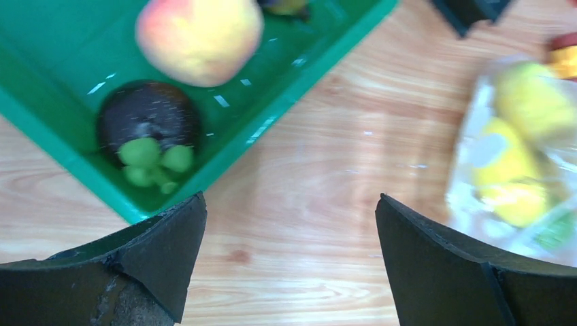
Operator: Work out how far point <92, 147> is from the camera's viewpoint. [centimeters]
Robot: 18.1 cm.
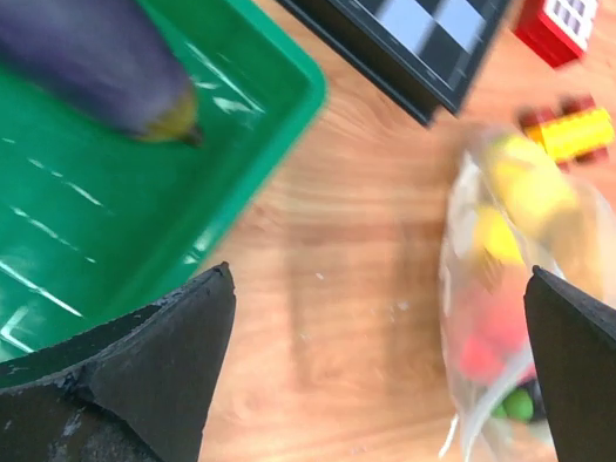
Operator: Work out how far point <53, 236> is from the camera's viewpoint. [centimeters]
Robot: 28.3 cm.
